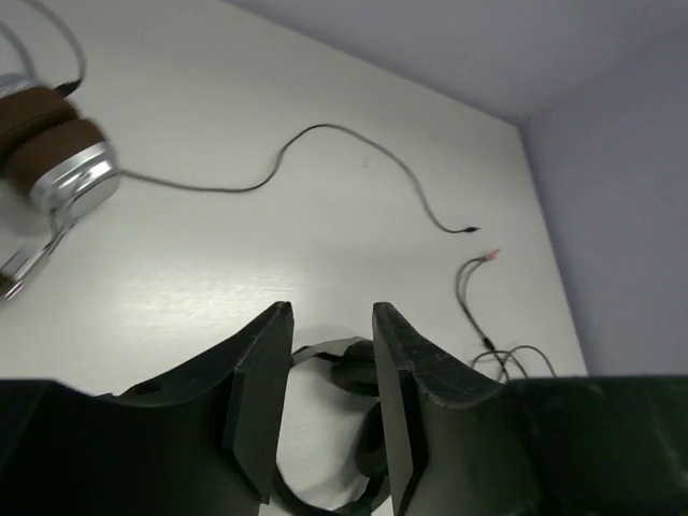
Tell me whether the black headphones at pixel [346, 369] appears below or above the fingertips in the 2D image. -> Below
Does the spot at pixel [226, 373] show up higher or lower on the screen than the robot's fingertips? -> Lower
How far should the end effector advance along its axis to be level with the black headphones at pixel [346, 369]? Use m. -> About 0.096 meters
